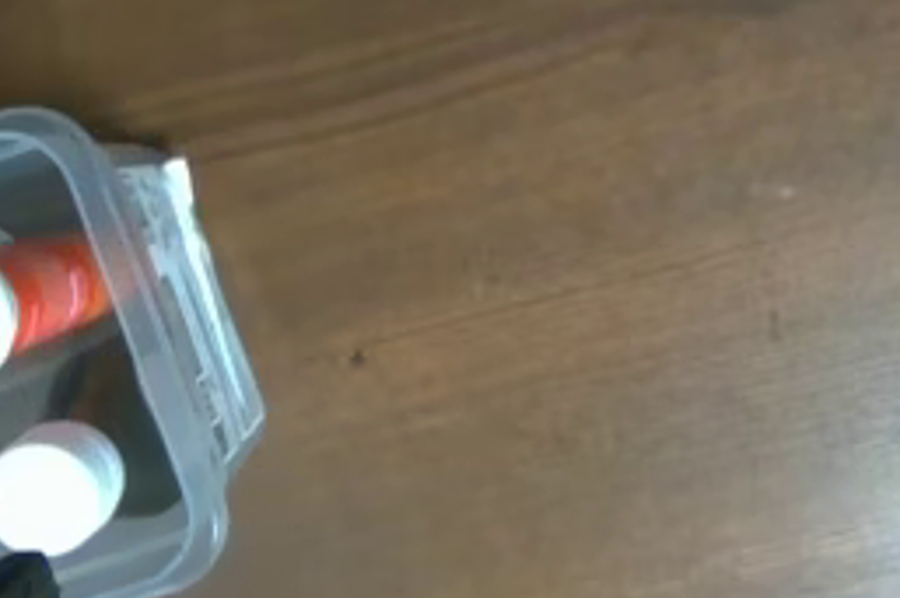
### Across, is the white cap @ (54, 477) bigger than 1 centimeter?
yep

